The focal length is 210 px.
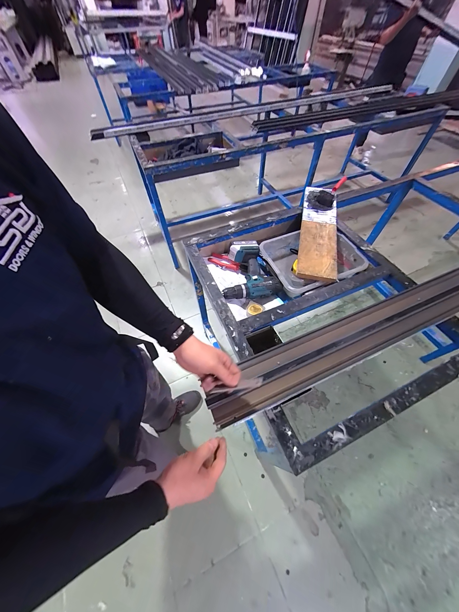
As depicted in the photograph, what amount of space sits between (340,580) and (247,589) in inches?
15.38

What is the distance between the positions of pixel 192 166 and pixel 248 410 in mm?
1439

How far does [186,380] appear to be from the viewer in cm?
135.8

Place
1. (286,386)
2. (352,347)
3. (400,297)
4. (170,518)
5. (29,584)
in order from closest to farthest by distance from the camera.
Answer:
(29,584) → (286,386) → (352,347) → (400,297) → (170,518)

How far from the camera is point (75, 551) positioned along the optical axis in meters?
0.28

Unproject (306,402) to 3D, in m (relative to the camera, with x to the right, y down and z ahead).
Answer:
(0.466, 0.580, 1.284)

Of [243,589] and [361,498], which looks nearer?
[243,589]

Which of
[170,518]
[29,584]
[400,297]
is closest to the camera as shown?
[29,584]

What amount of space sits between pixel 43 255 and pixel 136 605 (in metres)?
1.45

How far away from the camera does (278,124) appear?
1687mm

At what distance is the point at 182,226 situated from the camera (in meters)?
2.25

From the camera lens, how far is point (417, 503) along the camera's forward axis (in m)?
1.04

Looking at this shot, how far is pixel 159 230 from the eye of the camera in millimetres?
2234

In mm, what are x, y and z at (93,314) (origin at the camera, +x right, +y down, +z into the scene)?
(-191, 13, 301)

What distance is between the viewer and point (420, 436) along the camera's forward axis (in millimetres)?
1203

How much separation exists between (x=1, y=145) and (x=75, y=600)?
1.56 m

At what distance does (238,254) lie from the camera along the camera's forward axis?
0.80m

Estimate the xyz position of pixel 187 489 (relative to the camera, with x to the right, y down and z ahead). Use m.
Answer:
(-0.066, 0.288, 0.335)

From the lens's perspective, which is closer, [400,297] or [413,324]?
[413,324]

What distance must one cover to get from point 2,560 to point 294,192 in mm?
2608

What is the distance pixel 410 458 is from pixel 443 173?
162.1 cm

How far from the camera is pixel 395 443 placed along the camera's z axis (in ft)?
3.90

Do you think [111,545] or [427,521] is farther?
[427,521]
